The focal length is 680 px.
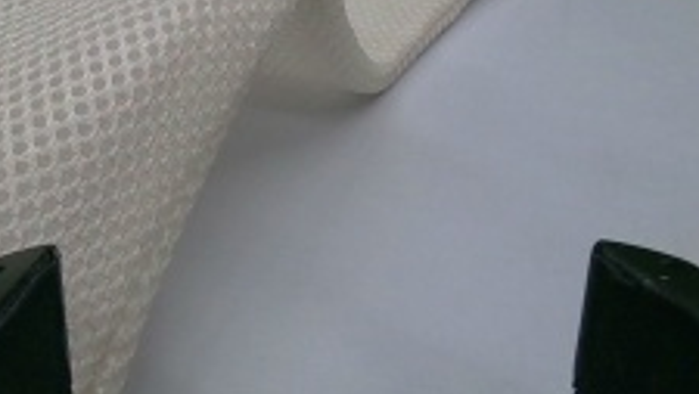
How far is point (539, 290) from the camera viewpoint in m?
0.205

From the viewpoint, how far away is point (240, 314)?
0.582 ft

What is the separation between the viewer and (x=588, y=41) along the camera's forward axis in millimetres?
322

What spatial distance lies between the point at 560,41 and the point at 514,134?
0.080 meters

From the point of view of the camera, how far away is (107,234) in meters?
0.133

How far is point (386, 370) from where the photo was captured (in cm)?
17.4

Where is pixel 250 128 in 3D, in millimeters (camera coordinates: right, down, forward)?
(-35, -24, 233)

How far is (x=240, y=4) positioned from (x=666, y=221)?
16.2 cm

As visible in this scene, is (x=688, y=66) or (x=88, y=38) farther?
(x=688, y=66)

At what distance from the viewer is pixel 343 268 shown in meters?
0.196

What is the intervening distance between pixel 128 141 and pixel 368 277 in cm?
8.5

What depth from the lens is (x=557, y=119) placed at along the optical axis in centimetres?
27.1

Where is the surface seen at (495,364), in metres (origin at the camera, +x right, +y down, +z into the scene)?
(0.038, 0.045, 0.182)

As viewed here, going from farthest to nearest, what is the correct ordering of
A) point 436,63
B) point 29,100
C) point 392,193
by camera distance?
1. point 436,63
2. point 392,193
3. point 29,100

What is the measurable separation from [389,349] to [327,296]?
0.022m

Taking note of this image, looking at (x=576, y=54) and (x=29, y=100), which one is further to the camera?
(x=576, y=54)

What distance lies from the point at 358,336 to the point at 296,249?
0.033 m

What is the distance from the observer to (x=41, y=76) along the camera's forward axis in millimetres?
139

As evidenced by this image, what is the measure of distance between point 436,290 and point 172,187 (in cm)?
8.7

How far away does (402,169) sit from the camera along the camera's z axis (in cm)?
23.3

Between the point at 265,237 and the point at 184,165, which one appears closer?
the point at 184,165

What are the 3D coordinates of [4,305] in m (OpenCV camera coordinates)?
(-0.039, 0.012, 0.072)

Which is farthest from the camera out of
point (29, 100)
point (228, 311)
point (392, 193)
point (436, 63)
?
point (436, 63)
